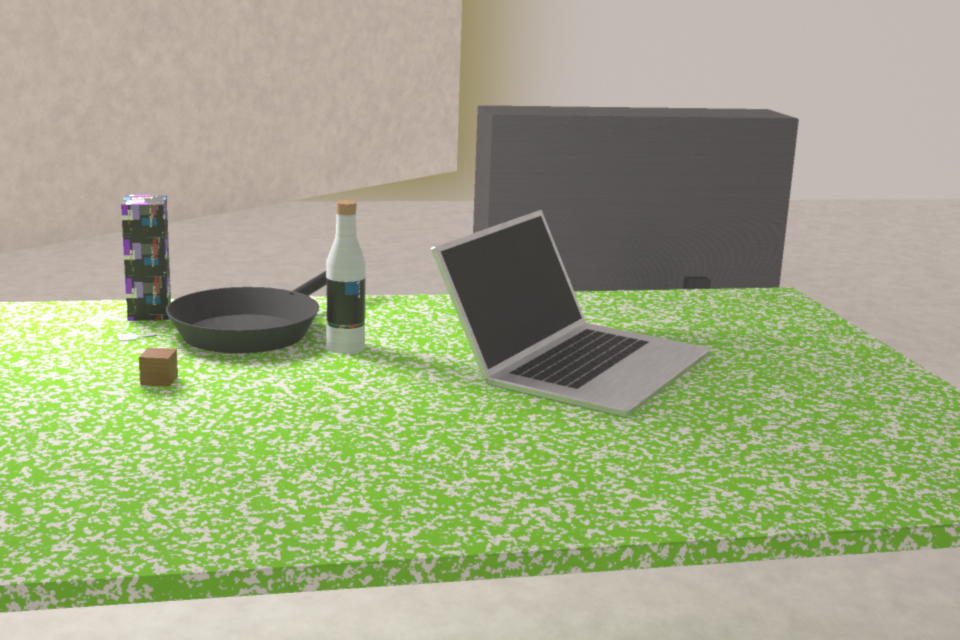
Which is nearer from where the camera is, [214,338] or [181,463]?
[181,463]

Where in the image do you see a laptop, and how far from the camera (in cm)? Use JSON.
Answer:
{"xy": [549, 325], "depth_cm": 189.1}

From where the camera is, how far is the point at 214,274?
16.291 ft

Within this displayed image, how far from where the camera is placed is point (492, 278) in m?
1.800

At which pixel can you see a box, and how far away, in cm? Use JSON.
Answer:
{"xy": [146, 257], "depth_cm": 191.6}

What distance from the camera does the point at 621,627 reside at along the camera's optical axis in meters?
2.469

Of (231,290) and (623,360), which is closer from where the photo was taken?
(623,360)

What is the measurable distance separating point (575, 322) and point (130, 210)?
2.428 feet

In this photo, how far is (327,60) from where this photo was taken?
643.9 cm

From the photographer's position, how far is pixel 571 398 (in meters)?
1.650

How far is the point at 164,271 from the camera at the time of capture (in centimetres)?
192.9

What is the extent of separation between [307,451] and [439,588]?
1.207 m

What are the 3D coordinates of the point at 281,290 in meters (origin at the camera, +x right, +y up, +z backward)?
(-0.333, 0.050, -1.991)

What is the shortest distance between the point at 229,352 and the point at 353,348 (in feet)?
0.617

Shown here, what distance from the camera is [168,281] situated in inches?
77.36

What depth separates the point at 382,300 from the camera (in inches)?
83.08

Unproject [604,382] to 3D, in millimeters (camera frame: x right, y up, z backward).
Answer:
(180, -90, -1712)

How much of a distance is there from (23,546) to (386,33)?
5.843m
